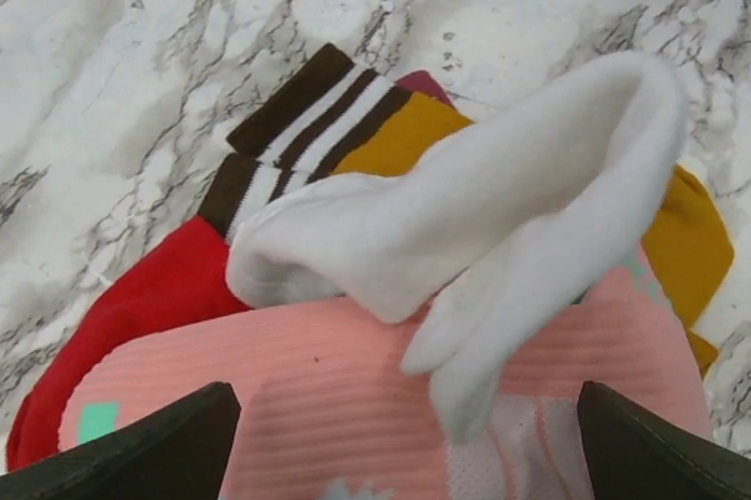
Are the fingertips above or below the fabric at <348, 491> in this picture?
above

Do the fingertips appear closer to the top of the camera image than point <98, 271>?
no

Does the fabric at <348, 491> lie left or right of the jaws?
left

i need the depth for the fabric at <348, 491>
about 13.7 centimeters

